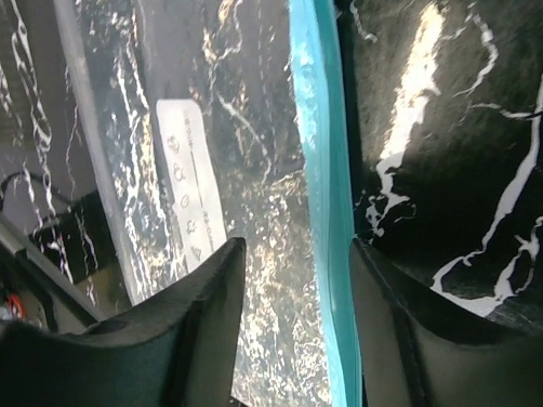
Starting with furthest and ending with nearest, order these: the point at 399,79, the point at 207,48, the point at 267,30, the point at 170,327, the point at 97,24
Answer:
the point at 97,24
the point at 207,48
the point at 267,30
the point at 399,79
the point at 170,327

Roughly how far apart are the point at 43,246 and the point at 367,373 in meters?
0.350

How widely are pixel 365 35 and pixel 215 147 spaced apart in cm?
8.5

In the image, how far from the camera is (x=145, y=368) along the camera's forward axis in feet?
0.180

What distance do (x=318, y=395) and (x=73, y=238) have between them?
0.745 ft

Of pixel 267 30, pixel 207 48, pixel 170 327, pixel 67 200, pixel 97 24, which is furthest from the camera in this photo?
pixel 67 200

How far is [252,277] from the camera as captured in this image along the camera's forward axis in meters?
0.199

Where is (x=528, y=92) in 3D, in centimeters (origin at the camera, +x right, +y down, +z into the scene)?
(6.4, -2.7, 9.9)

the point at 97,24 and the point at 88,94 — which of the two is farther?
the point at 88,94

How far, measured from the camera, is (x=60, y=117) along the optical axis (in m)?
0.275

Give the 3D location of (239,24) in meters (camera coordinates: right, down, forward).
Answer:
(-0.012, -0.065, 0.153)

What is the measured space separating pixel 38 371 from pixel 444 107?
0.110 m

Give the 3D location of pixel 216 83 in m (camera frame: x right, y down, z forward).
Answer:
(-0.022, -0.048, 0.171)

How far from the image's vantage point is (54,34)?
244 mm

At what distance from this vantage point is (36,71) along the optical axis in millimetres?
276

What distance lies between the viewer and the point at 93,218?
293mm

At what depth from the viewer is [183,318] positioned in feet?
0.264

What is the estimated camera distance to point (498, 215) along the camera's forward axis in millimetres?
115

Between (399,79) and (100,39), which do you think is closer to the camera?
(399,79)

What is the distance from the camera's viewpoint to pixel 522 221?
0.364ft

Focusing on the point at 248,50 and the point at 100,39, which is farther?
the point at 100,39

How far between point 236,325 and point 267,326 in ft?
0.275

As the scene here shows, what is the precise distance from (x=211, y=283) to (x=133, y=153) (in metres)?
0.150
